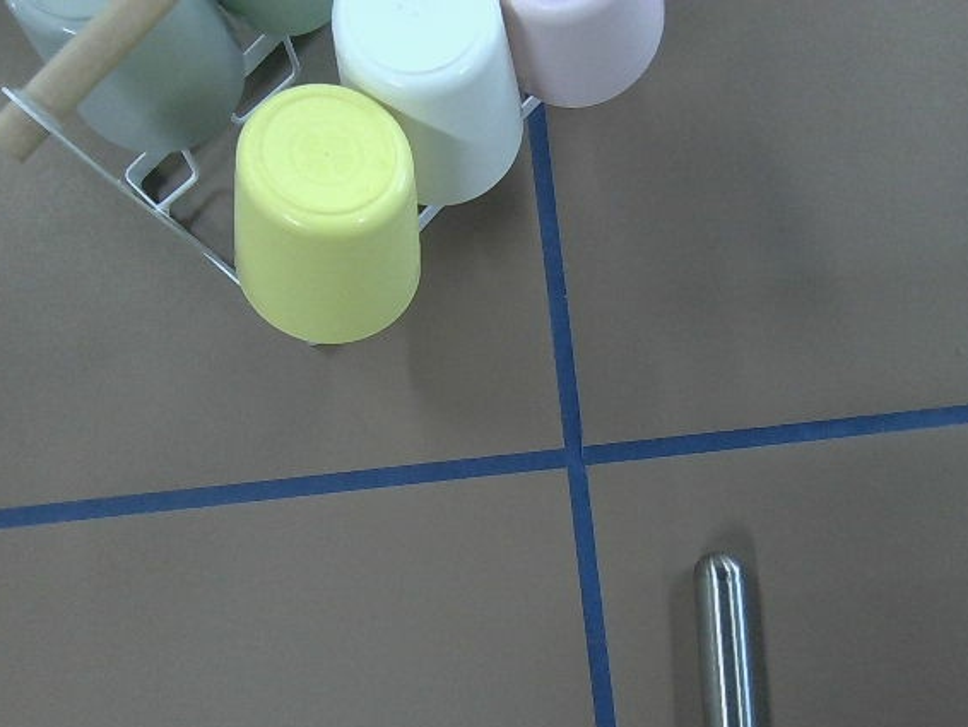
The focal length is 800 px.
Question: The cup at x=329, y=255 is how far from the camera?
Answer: 26.8 centimeters

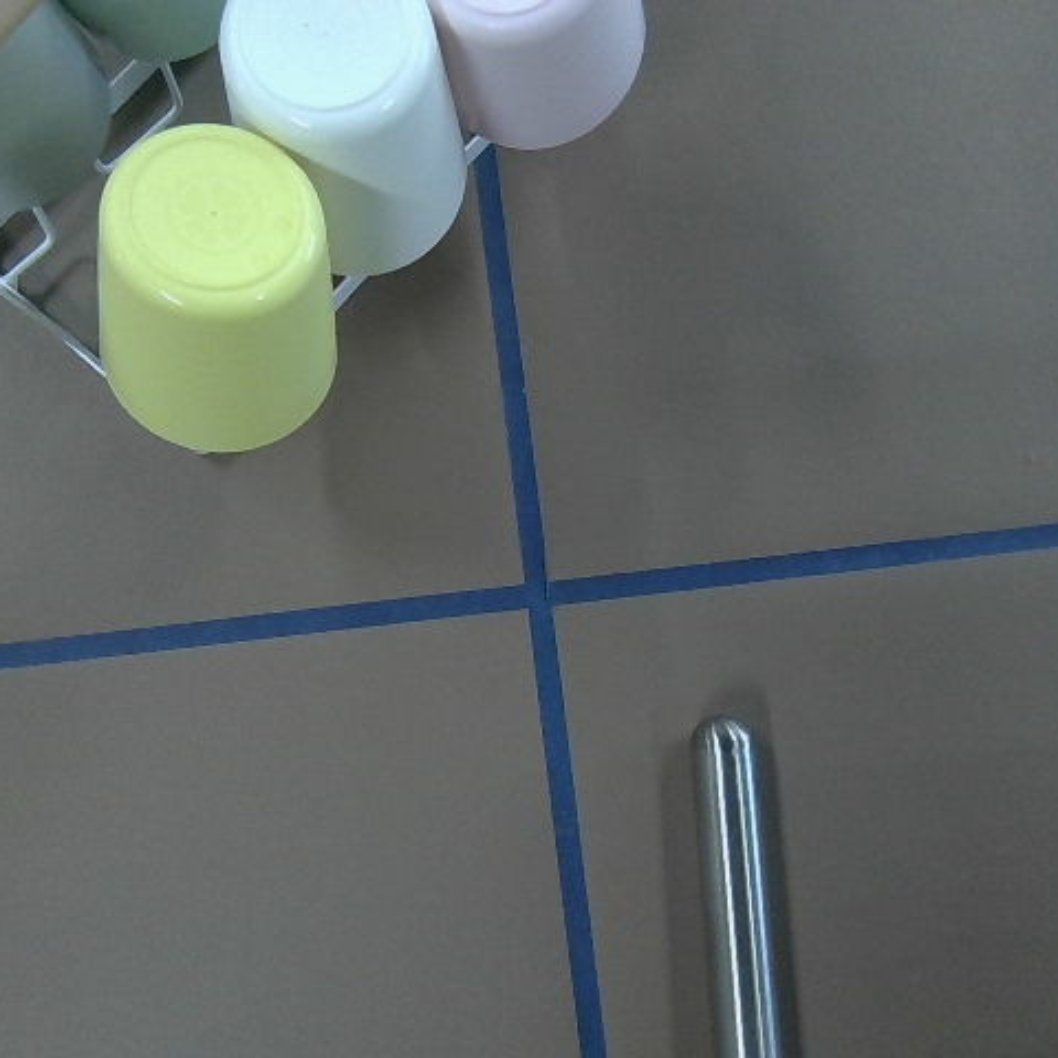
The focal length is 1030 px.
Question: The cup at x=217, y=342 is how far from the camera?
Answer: 27.1 centimeters

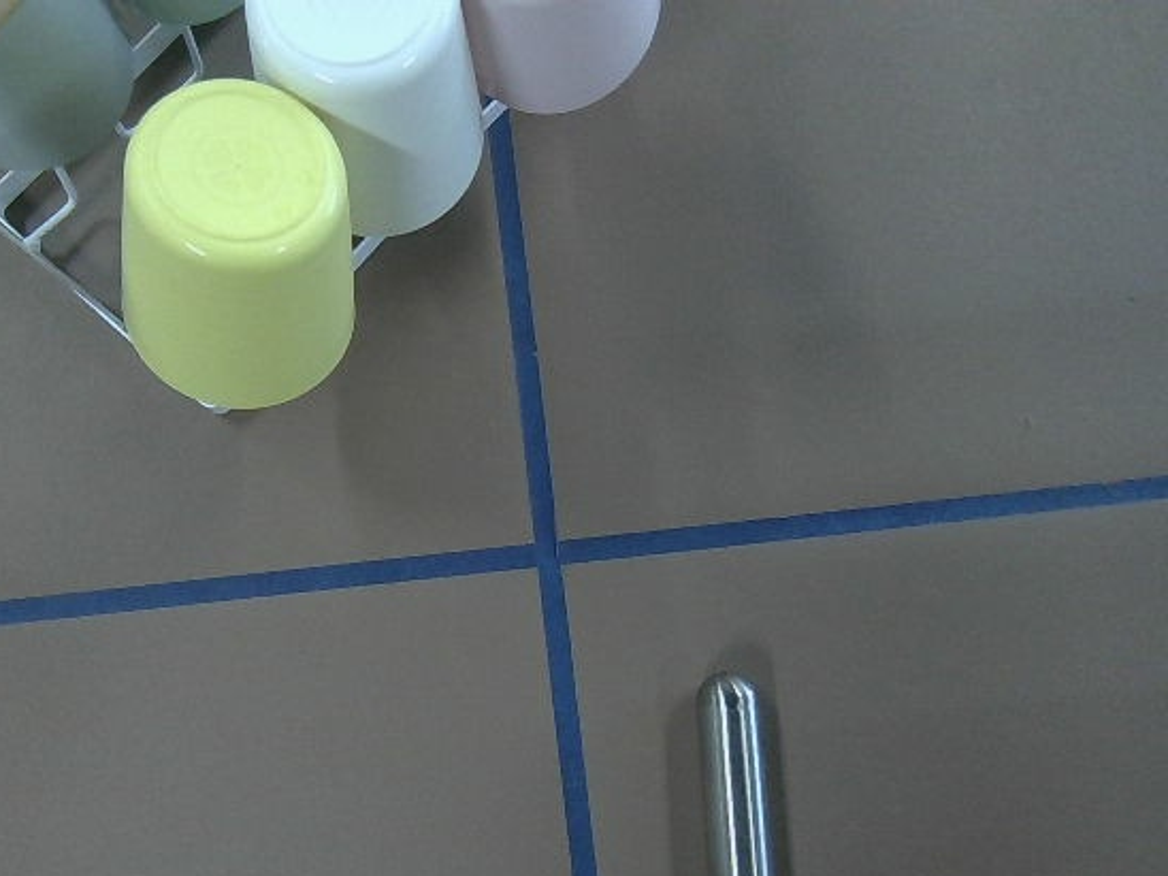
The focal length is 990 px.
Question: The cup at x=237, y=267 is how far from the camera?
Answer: 25.8 centimeters

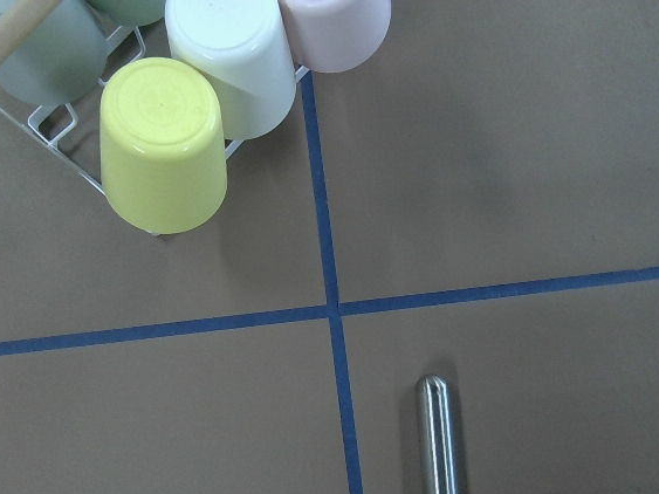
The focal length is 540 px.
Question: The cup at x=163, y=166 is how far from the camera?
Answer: 26.8 centimeters

